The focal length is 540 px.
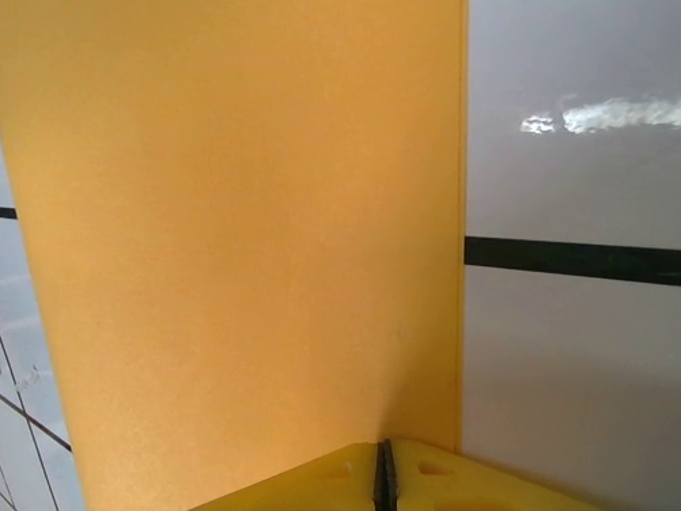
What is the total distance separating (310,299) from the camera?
8.8cm

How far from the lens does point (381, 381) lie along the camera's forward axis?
0.084 metres

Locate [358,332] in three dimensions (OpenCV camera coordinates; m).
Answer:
(0.003, 0.012, 0.084)

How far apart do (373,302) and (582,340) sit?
30 mm

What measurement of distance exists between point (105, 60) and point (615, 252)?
9.5 centimetres

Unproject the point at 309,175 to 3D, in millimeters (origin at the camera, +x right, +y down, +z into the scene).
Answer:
(-5, -12, 82)

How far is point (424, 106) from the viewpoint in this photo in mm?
68

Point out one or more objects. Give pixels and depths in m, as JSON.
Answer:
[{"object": "table", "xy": [634, 390], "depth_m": 0.060}, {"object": "sheet", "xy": [241, 241], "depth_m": 0.095}]

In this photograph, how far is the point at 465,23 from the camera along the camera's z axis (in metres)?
0.063

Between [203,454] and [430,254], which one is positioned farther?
[203,454]

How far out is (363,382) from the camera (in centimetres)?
8.6

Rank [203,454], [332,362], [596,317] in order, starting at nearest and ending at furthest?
1. [596,317]
2. [332,362]
3. [203,454]

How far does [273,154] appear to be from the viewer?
3.34 inches

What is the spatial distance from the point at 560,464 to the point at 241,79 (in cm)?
7.3

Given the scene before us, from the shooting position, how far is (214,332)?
107mm

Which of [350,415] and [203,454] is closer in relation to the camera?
[350,415]

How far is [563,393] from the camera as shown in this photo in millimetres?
67
